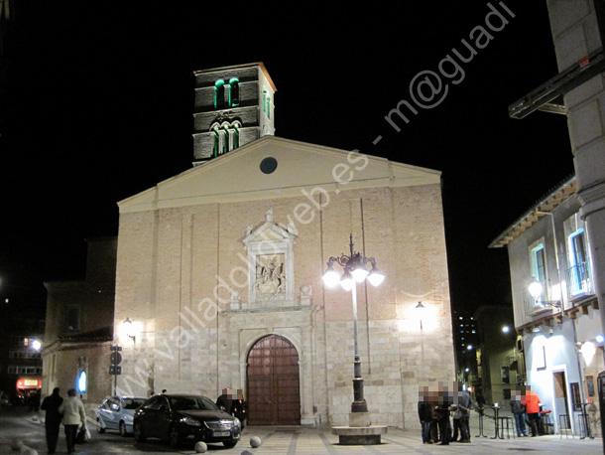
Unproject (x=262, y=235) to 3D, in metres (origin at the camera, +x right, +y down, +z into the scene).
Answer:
(-1.54, 0.32, 24.78)

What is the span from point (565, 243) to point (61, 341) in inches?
927

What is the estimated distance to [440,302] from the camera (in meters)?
22.7

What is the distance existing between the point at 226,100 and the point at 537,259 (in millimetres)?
24590

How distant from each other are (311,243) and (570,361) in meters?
9.98

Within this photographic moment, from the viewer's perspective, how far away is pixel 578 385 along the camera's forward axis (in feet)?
57.8

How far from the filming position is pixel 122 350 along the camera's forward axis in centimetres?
2506

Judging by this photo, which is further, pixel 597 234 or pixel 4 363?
pixel 4 363

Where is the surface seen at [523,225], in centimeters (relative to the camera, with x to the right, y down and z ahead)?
(728, -8, 2131)

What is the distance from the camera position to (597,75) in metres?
7.42

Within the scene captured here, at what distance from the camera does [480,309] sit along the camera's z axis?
5081 cm

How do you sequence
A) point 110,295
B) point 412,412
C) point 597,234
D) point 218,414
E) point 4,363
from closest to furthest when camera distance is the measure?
point 597,234
point 218,414
point 412,412
point 110,295
point 4,363

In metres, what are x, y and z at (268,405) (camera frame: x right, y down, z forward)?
(-1.25, 6.49, 23.53)

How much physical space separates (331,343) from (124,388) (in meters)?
8.28

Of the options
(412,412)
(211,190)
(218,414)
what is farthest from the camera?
(211,190)

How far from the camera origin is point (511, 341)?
49.8 m

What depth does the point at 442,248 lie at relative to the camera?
76.1ft

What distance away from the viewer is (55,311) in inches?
1526

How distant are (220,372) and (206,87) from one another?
21.8 meters

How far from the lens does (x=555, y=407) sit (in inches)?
752

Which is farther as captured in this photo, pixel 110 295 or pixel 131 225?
pixel 110 295

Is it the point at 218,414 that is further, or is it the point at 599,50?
the point at 218,414

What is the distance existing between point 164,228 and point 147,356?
506 cm
